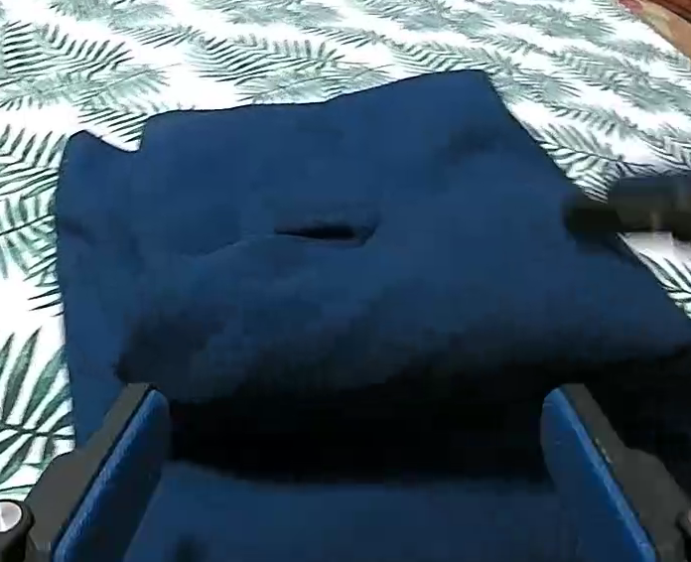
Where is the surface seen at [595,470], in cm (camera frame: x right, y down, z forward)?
(4.0, 3.1, 9.0)

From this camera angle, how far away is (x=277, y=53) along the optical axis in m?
0.554

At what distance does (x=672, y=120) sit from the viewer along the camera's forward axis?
0.577 meters

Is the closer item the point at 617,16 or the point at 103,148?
the point at 103,148

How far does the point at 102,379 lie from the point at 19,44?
1.370ft

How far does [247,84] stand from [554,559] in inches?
16.86

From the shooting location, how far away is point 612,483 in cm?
8.5

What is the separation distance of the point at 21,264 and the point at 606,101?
0.556 metres

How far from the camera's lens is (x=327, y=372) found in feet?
0.522

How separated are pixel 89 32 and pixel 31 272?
0.364m

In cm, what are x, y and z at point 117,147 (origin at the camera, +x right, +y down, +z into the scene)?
(-13.7, -7.9, 34.7)

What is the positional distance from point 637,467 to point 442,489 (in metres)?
0.096

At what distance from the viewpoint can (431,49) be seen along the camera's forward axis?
62.4 cm

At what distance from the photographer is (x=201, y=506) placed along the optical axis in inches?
6.43

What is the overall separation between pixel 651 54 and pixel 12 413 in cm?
83.0

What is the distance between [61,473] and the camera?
0.288ft

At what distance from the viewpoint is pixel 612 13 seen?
0.809m

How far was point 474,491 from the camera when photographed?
0.177 m

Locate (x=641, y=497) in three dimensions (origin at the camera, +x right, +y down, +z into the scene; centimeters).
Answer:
(4.4, 3.3, 8.1)
